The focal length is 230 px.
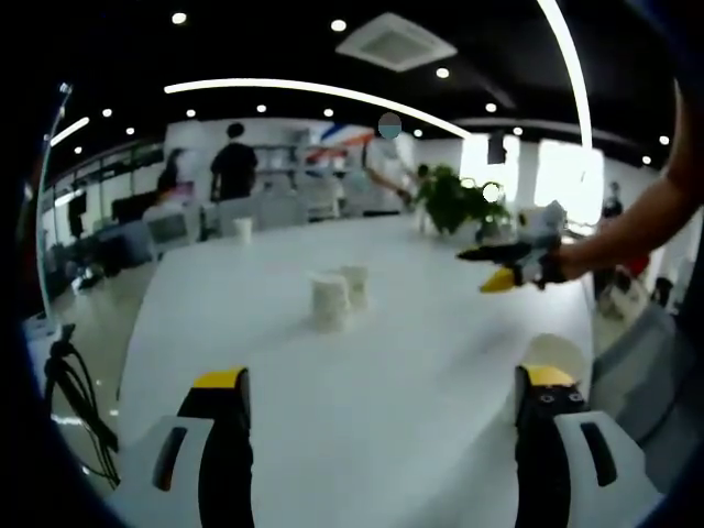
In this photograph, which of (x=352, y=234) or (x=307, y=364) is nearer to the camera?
(x=307, y=364)

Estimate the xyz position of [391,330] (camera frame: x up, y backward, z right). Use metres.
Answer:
(-0.099, -0.377, 0.024)

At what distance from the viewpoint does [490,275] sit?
0.619 m

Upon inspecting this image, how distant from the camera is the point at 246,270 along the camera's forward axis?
0.573 metres

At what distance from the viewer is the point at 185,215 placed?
1.434 m

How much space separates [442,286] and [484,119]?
16.475 ft

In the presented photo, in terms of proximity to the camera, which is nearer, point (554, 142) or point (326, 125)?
point (554, 142)

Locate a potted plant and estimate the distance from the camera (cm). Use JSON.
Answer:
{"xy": [451, 198], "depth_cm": 79.0}

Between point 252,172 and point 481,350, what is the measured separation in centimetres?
249.0

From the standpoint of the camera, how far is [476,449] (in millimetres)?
174

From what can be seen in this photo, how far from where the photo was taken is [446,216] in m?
0.833

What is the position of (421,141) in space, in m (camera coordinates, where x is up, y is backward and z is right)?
(3.607, -5.772, 1.272)

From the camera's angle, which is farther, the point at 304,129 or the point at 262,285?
the point at 304,129

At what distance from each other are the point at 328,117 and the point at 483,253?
226.30 inches

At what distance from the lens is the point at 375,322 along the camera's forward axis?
0.395 meters

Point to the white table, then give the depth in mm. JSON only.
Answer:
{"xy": [363, 374], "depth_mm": 284}

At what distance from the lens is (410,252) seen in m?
0.778

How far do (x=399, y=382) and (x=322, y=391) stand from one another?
97 mm

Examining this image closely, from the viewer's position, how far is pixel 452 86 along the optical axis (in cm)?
291.0
